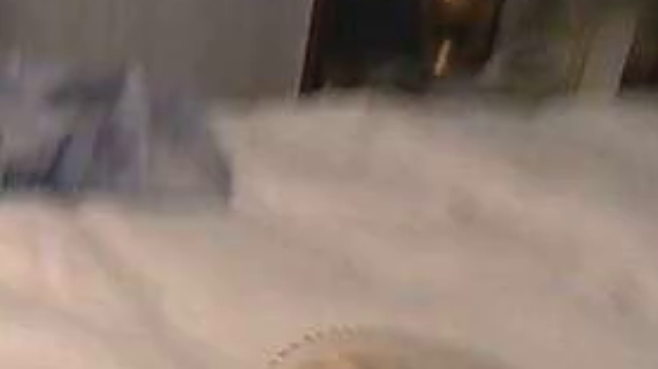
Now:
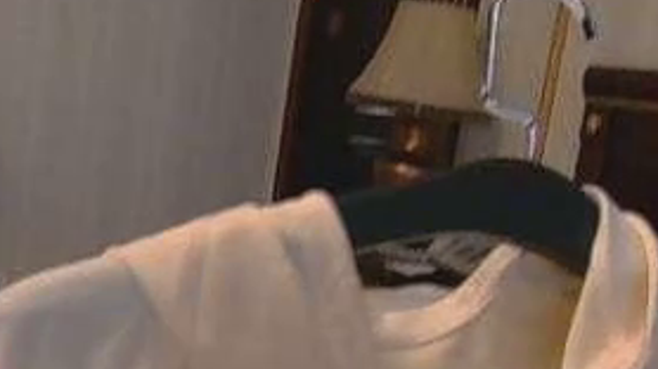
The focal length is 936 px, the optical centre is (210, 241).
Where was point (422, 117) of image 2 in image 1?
out of view
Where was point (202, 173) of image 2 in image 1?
[233, 12]
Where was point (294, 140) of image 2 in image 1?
out of view
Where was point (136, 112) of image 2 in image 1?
out of view
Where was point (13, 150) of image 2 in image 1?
out of view
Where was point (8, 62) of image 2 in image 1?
out of view
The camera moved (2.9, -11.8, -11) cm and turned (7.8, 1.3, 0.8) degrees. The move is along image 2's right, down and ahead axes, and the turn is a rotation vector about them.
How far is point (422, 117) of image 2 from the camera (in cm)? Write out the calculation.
Match in image 1: out of view, so can't triangulate
Depth by eye ≈ 279.0 cm
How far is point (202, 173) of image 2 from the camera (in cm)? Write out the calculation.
Match in image 1: (233, 12)
Lens distortion: small
Without the rotation = (233, 12) rotated by (-7.8, -1.3, -0.8) degrees = (209, 143)
Disparity in y = 143 - 173 = -30 px
Pixels from centre = 143 - 241 = -98 px
Depth = (focal length × move down - pixels from centre × move ahead) / disparity = (936 × (-11.8) - (-98) × (-11)) / (-30) = (-11044.8 - 1078) / (-30) = -12122.8 / (-30) = 404.1 cm
